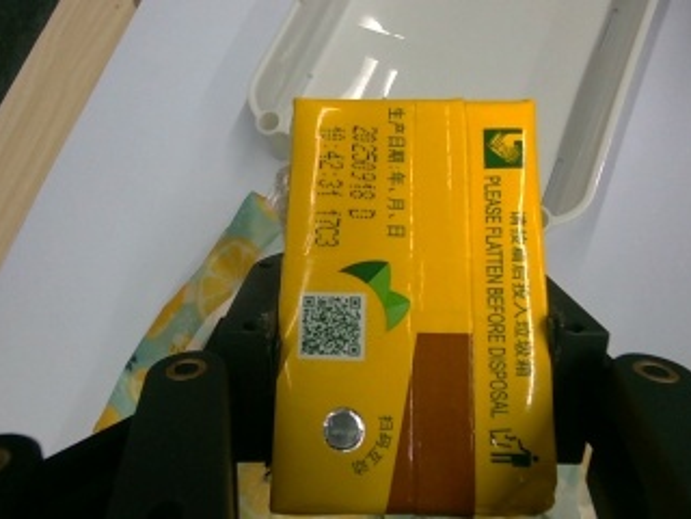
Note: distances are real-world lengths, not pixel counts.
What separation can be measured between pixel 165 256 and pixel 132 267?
23mm

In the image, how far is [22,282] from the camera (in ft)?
1.033

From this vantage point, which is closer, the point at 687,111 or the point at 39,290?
the point at 687,111

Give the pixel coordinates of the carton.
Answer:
(411, 314)

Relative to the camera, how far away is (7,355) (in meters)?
0.304

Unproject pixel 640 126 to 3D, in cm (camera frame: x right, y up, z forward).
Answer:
(18.5, 8.4, 29.1)

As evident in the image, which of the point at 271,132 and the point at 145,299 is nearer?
the point at 271,132

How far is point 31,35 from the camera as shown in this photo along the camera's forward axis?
1.260 metres

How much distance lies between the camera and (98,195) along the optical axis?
0.324 metres

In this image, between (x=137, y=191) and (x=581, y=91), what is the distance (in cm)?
30.1

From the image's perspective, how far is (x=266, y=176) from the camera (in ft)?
1.027

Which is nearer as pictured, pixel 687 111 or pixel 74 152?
pixel 687 111

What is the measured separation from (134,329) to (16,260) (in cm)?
10.3

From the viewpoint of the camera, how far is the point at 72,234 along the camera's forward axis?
31.9cm

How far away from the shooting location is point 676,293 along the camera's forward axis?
0.873ft

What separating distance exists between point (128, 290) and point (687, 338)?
0.338 m

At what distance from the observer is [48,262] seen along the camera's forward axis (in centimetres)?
31.6

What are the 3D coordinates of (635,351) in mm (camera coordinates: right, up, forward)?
(164, -52, 262)

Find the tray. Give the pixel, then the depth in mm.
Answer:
(271, 91), 305 mm
